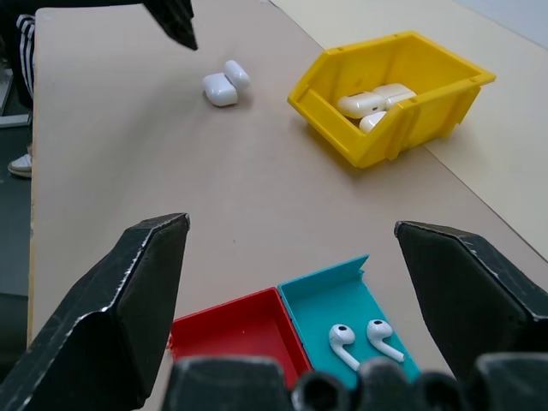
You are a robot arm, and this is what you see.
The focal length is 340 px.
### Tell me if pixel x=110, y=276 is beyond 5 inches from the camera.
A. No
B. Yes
A. No

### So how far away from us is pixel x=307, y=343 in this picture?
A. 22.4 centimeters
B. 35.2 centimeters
A. 22.4 centimeters

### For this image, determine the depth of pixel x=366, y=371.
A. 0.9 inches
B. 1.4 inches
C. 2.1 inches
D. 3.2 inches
C. 2.1 inches

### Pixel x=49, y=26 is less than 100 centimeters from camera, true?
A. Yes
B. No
A. Yes

